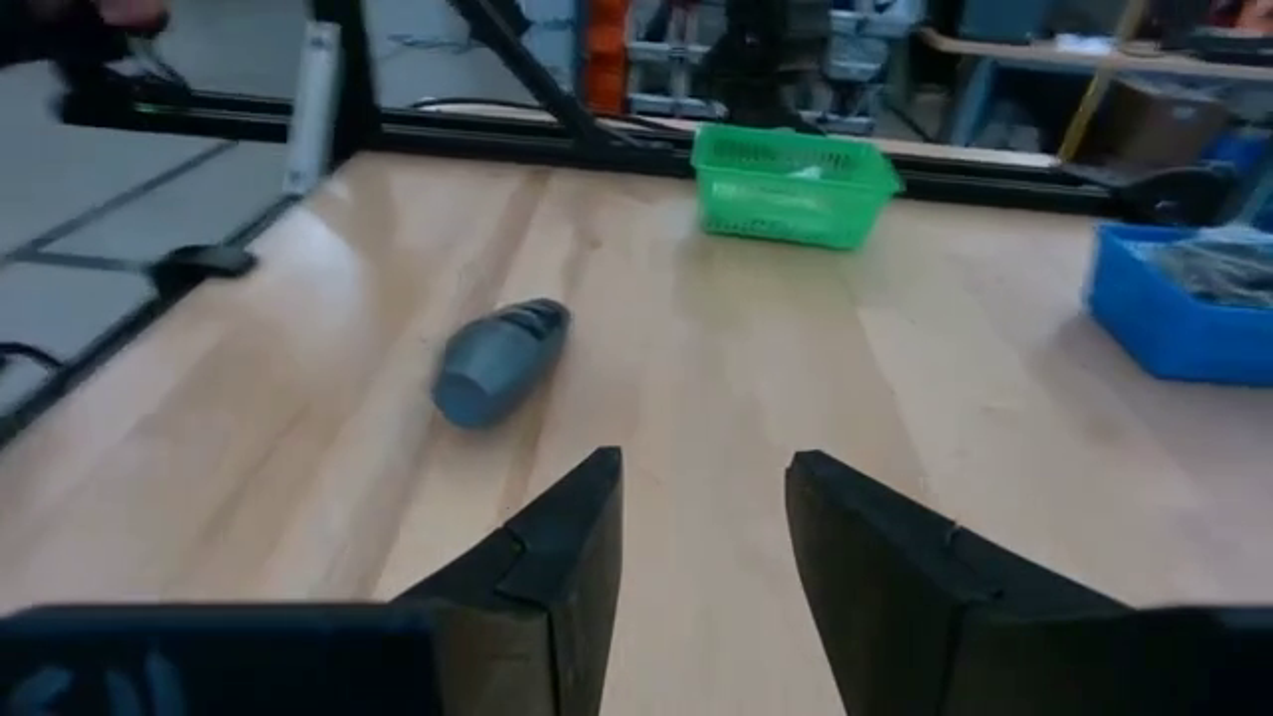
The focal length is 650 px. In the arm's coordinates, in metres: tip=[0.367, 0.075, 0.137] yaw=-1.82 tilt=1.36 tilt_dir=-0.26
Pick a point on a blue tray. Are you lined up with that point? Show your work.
Blue tray: pixel (1190, 339)
Going straight down, the gripper lands: below the image
Error right in the image ≈ 0.308 m
Error up in the image ≈ 0.231 m
Image right, in the arm's axes = (cos(yaw), sin(yaw)) = (cos(-1.82), sin(-1.82)) = (-0.247, -0.969)
Image up, in the arm's axes = (-sin(yaw), cos(yaw)) = (0.969, -0.247)
Move = error right · image right + error up · image up = 0.308 · (-0.247, -0.969) + 0.231 · (0.969, -0.247) = (0.148, -0.356) m
New position = tip + move = (0.367, 0.075) + (0.148, -0.356) = (0.515, -0.281) m
Distance to move = √(0.148² + (-0.356)²) = 0.386 m
Lined up (within 0.02 m)? 0.386 ≥ 0.02, so no
